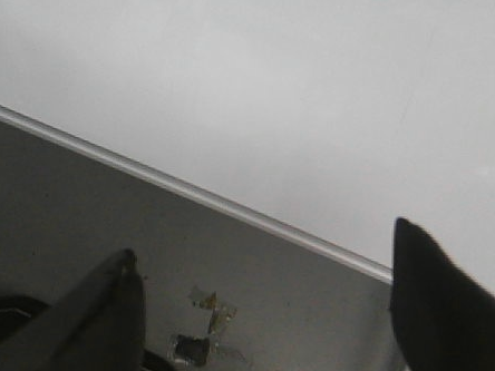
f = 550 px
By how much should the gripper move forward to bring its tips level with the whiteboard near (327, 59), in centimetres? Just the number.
26.2
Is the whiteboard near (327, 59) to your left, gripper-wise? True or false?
False.
